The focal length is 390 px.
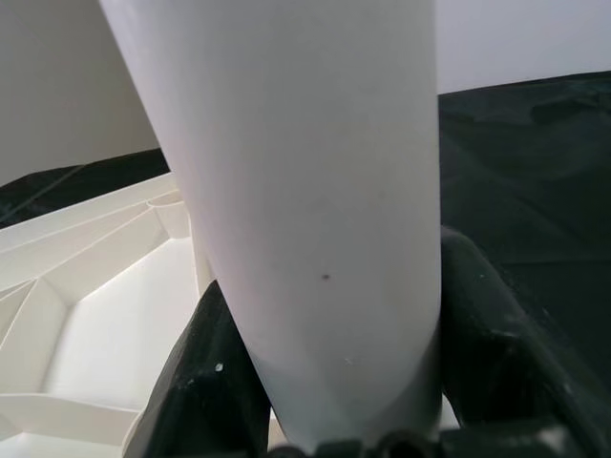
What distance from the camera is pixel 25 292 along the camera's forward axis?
24.3 cm

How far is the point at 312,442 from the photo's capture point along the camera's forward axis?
0.069m

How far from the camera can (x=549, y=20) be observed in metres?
0.381

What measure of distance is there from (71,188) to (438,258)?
0.432 metres

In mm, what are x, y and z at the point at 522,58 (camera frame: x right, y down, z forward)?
(225, -176, 400)

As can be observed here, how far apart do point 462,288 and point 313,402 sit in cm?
3.1

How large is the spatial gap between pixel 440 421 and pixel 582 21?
45.9 cm

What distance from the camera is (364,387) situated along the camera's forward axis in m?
0.061

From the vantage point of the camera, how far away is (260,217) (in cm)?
5.3

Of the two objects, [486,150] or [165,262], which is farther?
[486,150]

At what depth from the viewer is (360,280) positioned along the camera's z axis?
0.178ft

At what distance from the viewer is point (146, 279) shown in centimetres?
24.6

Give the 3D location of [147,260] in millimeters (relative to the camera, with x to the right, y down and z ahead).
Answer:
(-109, 23, 263)

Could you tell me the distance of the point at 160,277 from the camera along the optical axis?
0.245 m

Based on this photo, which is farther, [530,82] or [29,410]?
[530,82]

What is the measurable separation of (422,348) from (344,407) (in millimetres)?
16

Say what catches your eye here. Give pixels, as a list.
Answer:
- leg (306,191)

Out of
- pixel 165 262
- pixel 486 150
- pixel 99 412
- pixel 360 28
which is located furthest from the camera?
pixel 486 150
